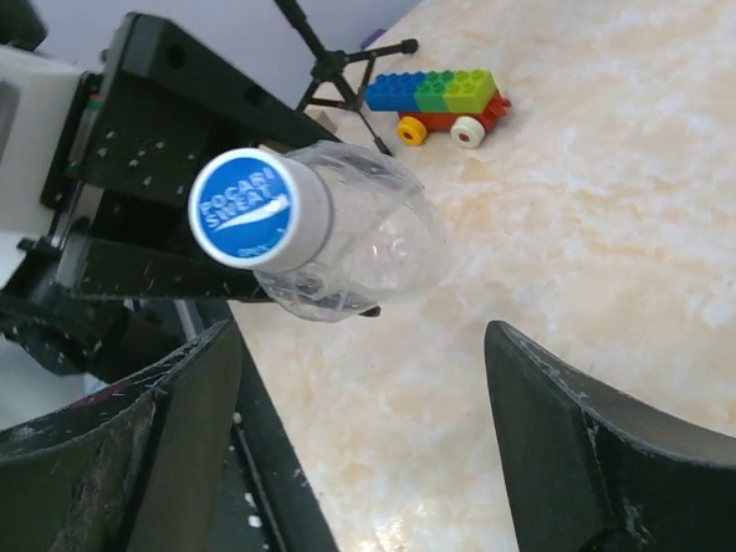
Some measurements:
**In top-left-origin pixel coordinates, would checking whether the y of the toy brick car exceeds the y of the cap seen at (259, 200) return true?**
no

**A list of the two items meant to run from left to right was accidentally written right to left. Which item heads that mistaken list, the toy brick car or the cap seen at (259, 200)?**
the toy brick car

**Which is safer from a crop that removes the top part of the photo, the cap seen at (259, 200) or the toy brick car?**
the cap

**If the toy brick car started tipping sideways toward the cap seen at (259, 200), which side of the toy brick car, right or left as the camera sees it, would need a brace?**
left

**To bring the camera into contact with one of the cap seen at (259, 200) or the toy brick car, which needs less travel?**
the cap

